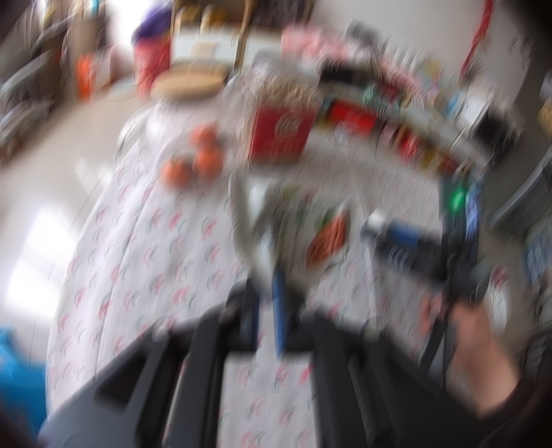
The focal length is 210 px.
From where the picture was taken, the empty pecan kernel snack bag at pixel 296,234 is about 13.2 cm away.
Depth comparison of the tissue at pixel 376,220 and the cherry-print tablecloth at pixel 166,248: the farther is the tissue.
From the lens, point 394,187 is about 34.4 cm away.
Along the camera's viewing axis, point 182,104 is 17.5 cm out.
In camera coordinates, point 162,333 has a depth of 6.1 cm.
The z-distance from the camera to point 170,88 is 16.9 cm.
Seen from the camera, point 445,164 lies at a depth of 110.3 cm.
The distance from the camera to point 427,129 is 92.7 cm.
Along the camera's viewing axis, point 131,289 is 17.1 cm out.
